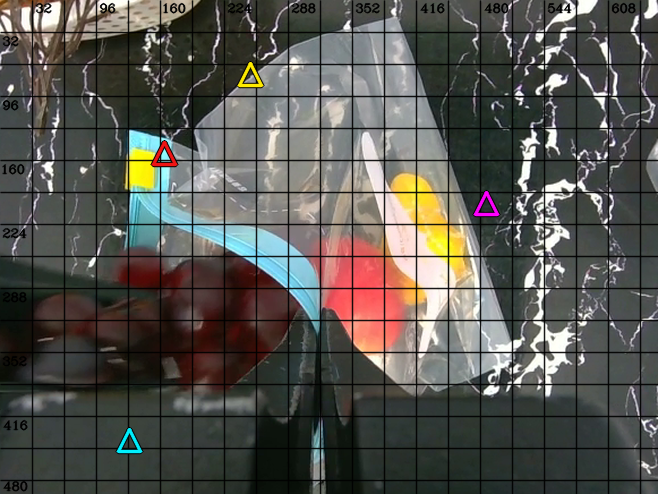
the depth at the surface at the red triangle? 0.168m
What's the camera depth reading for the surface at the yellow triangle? 0.342m
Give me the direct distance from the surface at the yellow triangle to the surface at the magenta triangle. 0.204m
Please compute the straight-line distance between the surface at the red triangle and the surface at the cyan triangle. 0.152m
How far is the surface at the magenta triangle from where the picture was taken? 0.332m
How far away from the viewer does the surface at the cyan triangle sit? 0.031m
